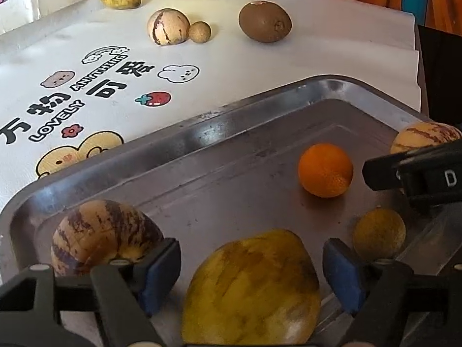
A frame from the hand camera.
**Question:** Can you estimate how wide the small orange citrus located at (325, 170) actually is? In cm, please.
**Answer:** That'd be about 3.4 centimetres.

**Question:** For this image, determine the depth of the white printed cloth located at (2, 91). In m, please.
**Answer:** It's 0.326 metres away.

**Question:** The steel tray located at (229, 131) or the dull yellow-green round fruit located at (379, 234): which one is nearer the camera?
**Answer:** Closer: the dull yellow-green round fruit

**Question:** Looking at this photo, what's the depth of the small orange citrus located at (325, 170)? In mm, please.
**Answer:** Depth: 211 millimetres.

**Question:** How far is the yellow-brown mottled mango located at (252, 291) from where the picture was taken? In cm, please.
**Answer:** Estimated at 10.9 centimetres.

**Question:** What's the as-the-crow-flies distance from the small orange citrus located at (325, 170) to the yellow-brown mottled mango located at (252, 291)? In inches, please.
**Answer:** Roughly 4.5 inches in a straight line.

